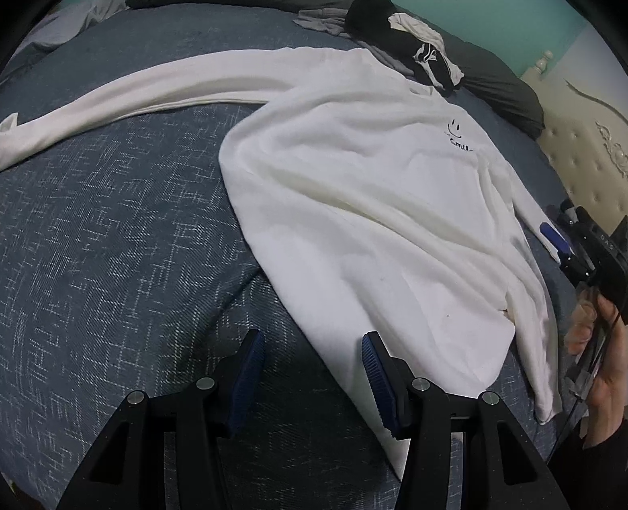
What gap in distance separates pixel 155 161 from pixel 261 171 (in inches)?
3.32

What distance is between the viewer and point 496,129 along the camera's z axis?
56.9 centimetres

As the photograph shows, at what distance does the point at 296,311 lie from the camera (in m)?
0.131

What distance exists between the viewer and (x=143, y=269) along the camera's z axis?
0.115m

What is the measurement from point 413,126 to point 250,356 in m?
0.322

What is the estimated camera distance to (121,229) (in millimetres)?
119

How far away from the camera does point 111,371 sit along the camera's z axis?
8.2 centimetres

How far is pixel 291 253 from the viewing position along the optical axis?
0.470ft

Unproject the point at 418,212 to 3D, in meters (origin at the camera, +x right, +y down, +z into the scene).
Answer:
(0.087, -0.037, 0.193)

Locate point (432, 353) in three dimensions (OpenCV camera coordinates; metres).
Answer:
(0.069, 0.057, 0.124)

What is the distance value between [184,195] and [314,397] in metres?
0.146

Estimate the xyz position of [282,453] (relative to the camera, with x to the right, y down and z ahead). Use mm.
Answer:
(-16, 99, 93)

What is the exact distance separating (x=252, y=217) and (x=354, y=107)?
0.178 meters

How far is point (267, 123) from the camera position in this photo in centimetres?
18.2

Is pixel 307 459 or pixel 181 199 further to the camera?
pixel 181 199

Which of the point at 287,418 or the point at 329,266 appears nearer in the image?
the point at 287,418

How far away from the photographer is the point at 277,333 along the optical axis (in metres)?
0.126

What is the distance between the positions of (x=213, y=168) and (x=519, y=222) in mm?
458

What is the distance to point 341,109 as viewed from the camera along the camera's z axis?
218 millimetres

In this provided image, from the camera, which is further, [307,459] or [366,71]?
[366,71]

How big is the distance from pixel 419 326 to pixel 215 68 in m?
0.312

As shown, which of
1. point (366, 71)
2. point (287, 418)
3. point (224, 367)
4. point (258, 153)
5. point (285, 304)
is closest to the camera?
point (224, 367)

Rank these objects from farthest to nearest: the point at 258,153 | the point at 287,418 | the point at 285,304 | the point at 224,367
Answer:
the point at 258,153 > the point at 285,304 > the point at 287,418 > the point at 224,367
